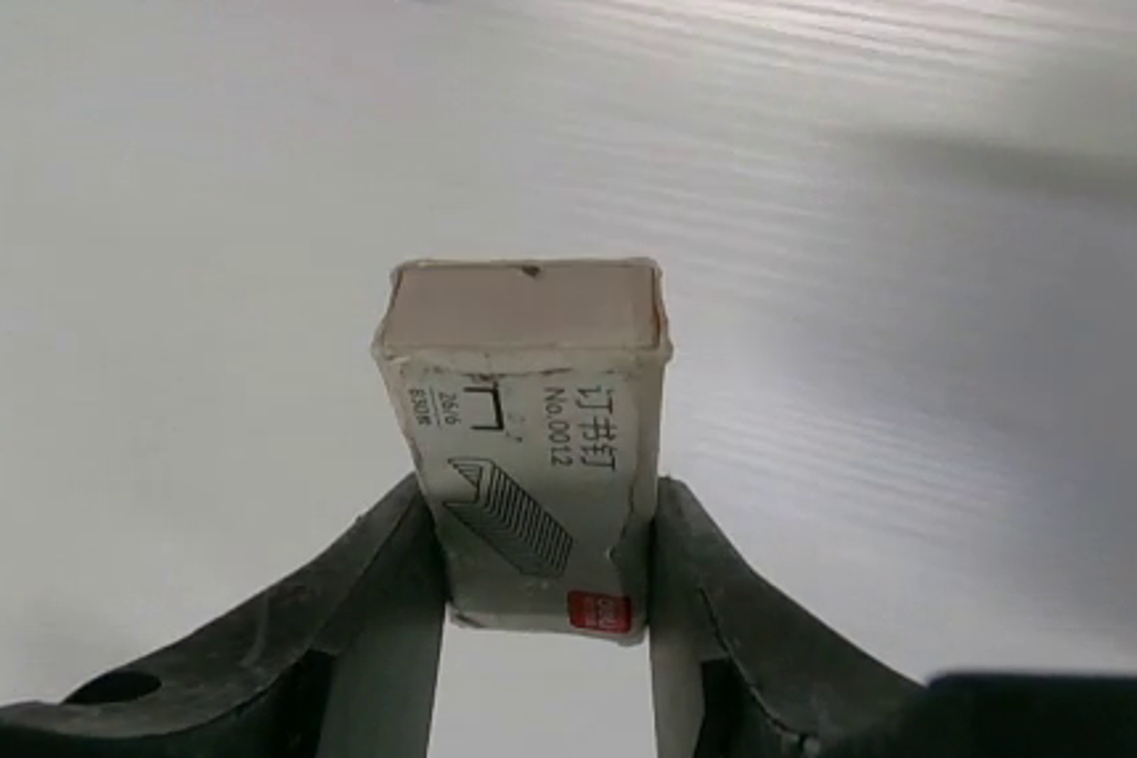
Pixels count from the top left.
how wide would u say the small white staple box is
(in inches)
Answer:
Looks like 1.1 inches.
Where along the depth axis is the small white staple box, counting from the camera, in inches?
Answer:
Its depth is about 4.3 inches.
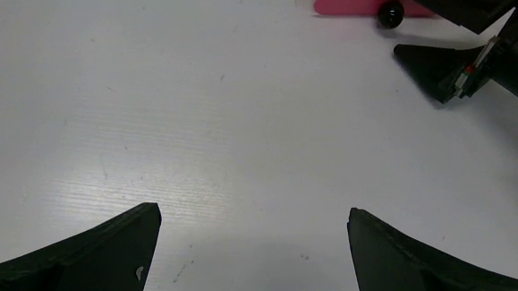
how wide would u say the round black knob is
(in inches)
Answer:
Looks like 1.1 inches.
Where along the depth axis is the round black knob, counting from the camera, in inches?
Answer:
Its depth is about 15.4 inches.
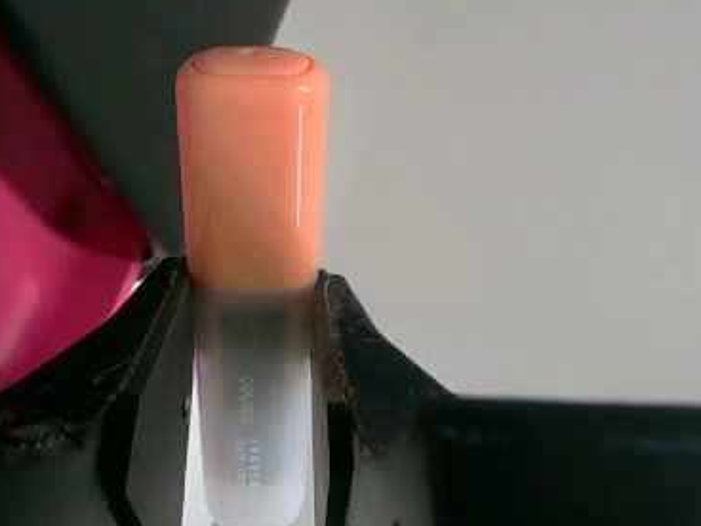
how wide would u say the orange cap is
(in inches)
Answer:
Looks like 0.9 inches.
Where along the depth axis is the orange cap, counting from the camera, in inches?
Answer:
Its depth is about 4.4 inches.
